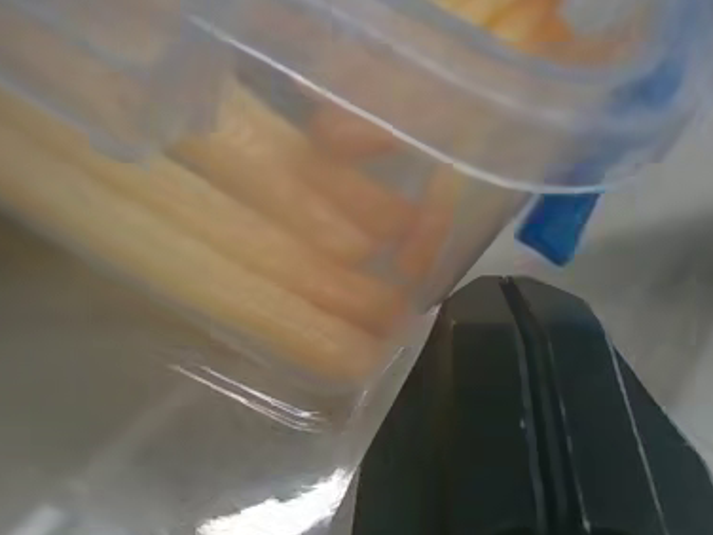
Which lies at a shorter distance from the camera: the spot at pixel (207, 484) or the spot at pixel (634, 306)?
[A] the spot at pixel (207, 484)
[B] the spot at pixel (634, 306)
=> A
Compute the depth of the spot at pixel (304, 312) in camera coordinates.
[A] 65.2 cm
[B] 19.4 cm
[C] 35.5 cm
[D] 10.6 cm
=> D
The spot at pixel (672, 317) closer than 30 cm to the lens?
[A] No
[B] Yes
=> B
